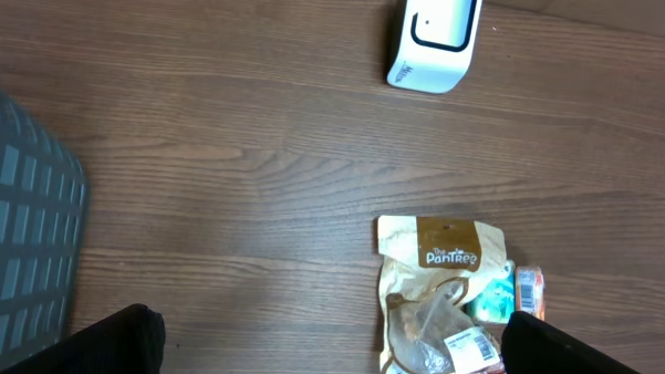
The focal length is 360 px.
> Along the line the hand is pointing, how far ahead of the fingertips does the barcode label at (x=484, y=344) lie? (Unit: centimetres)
19.9 cm from the fingertips.
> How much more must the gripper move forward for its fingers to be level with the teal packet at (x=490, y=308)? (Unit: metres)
Around 0.249 m to go.
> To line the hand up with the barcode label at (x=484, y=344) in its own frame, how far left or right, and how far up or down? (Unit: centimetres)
It's 16.2 cm right and 22.7 cm down in the gripper's frame.
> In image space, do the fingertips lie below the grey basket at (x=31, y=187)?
Yep.
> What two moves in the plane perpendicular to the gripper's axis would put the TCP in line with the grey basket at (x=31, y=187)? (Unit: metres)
To center the grey basket at (x=31, y=187) on the tool axis, the gripper moves 0.213 m left and 0.032 m down.
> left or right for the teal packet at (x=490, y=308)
The answer is right.
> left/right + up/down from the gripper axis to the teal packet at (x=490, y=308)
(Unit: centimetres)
Aligning the claw with the teal packet at (x=490, y=308) in the tool frame takes 18.9 cm right and 22.4 cm down.
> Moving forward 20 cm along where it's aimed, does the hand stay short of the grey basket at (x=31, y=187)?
nope
